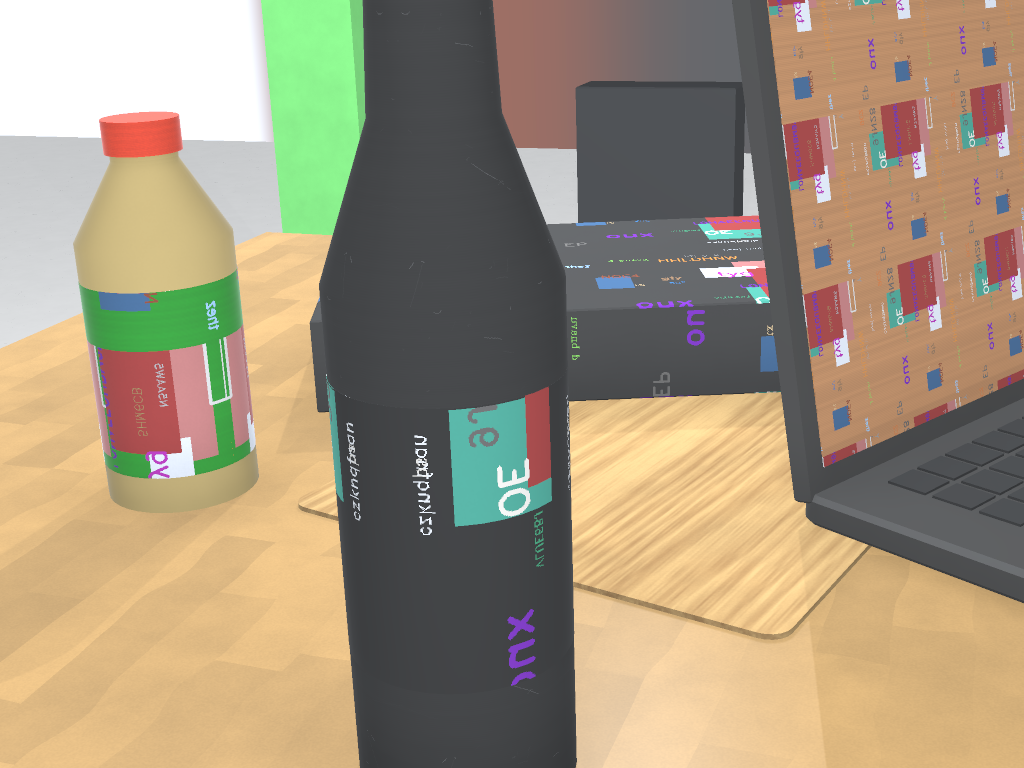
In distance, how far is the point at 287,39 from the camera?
2.32 metres

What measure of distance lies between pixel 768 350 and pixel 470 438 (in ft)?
1.15

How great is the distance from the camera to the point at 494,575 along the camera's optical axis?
32.2 cm

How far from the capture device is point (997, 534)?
0.46 m

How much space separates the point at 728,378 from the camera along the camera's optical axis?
636mm

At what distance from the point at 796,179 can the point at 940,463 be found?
0.13 m

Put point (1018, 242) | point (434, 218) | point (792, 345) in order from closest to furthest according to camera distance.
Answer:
point (434, 218) < point (792, 345) < point (1018, 242)

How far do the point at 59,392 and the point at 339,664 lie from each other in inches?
12.80

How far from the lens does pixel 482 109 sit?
0.30 m

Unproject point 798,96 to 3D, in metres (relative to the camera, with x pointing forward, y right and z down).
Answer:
(0.481, 0.103, -0.103)

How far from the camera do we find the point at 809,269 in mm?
490

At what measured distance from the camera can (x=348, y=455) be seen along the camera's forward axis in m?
0.32

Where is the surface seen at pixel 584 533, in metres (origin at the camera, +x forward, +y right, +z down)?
(0.501, 0.027, 0.056)

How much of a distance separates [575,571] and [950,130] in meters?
0.24

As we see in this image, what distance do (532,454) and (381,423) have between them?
37mm

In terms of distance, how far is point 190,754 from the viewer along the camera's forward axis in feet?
1.25

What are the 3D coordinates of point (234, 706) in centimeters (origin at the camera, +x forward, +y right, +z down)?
(40.2, -8.3, 9.7)

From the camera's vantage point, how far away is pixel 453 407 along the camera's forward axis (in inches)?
12.05

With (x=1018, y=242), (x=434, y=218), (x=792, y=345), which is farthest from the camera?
(x=1018, y=242)

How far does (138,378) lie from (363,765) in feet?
0.71

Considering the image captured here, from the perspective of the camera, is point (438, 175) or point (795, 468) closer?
point (438, 175)

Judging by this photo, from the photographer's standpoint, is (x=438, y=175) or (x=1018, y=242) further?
(x=1018, y=242)
